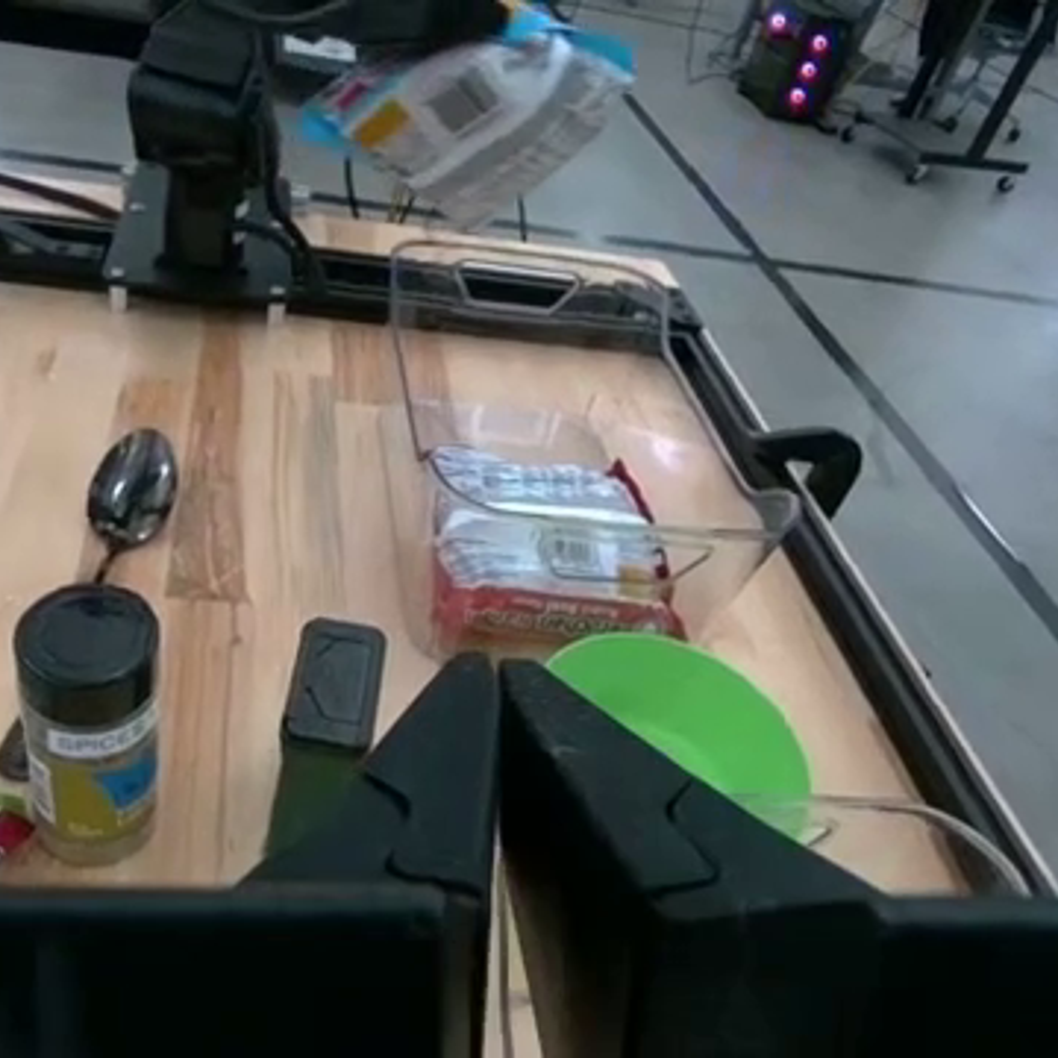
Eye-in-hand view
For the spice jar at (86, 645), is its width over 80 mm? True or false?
False.
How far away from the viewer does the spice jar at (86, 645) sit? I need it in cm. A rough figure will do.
30 cm.
